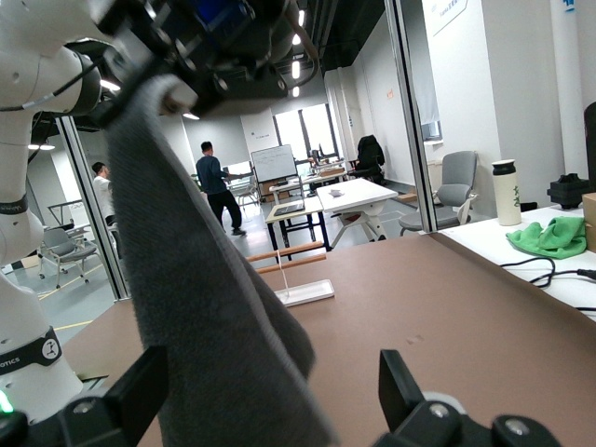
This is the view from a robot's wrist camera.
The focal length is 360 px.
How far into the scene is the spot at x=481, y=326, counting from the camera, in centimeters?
63.6 cm
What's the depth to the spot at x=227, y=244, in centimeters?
16.5 cm
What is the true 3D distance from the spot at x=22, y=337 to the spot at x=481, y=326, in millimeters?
801 mm
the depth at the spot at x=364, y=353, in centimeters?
63.8 cm
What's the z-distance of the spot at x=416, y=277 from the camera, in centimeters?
91.5 cm
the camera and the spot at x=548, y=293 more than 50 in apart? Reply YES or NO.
NO
